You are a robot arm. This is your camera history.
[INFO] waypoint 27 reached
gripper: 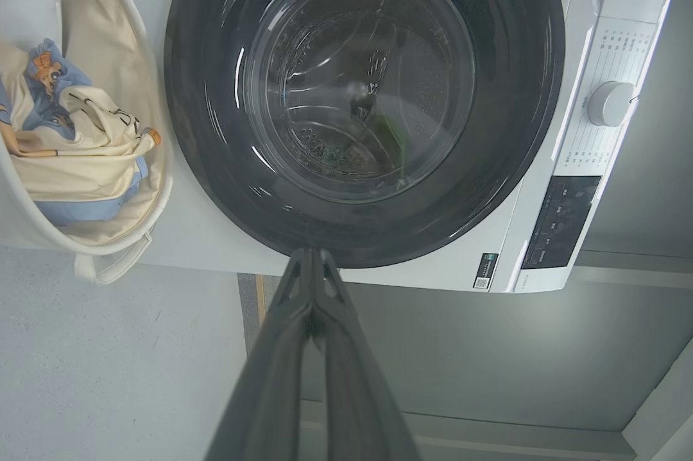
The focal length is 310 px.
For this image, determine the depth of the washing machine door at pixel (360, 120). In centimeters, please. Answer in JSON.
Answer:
{"estimate_cm": 46.8}
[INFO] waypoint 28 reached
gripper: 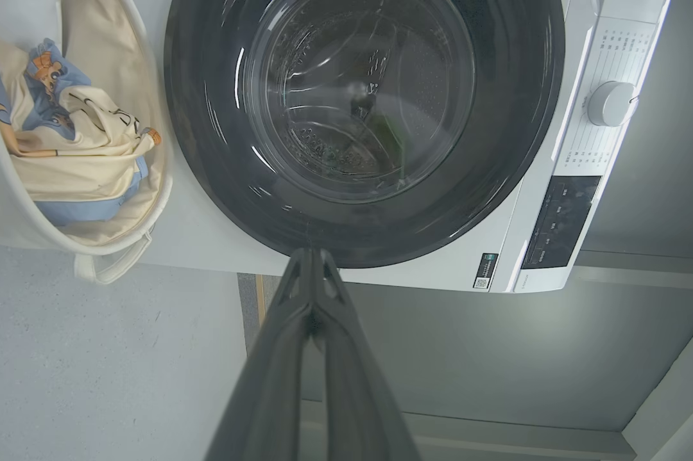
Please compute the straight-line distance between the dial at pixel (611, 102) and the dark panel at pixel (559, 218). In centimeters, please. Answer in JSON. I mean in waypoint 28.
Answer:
{"estimate_cm": 17.0}
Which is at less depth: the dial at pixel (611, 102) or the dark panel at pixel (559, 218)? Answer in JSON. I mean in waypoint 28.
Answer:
{"estimate": "dial"}
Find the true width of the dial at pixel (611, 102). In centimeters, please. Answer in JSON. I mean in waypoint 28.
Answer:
{"estimate_cm": 5.4}
